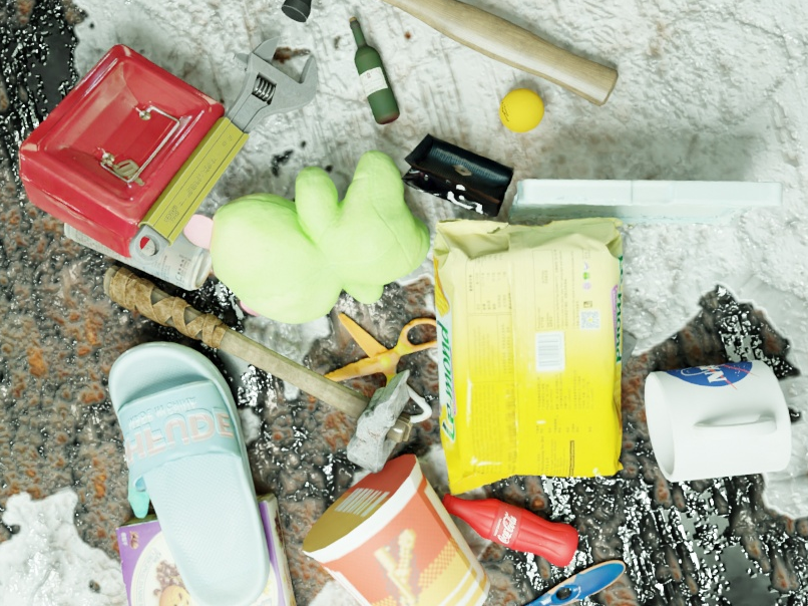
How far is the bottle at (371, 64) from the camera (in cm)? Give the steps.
Endpoints: (351, 17), (390, 123)
Actual size ~ 10.6 cm
Apparent size = sqrt((390 - 351)**2 + (123 - 17)**2) = 113 px
Focal length ~ 920 px
Distance = focal length * actual size / apparent size = 920 * 10.6 / 113 = 86.3 cm
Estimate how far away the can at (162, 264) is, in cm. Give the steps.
Endpoints: (66, 223), (204, 282)
Actual size ~ 14.1 cm
Apparent size = sqrt((204 - 66)**2 + (282 - 223)**2) = 150 px
Distance = focal length * actual size / apparent size = 920 * 14.1 / 150 = 86.5 cm
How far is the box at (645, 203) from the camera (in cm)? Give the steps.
Endpoints: (511, 201), (781, 199)
Actual size ~ 22.7 cm
Apparent size = sqrt((781 - 511)**2 + (201 - 199)**2) = 270 px
Distance = focal length * actual size / apparent size = 920 * 22.7 / 270 = 77.3 cm
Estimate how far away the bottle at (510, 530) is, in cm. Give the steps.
Endpoints: (442, 499), (575, 550)
Actual size ~ 12.6 cm
Apparent size = sqrt((575 - 442)**2 + (550 - 499)**2) = 142 px
Distance = focal length * actual size / apparent size = 920 * 12.6 / 142 = 81.6 cm
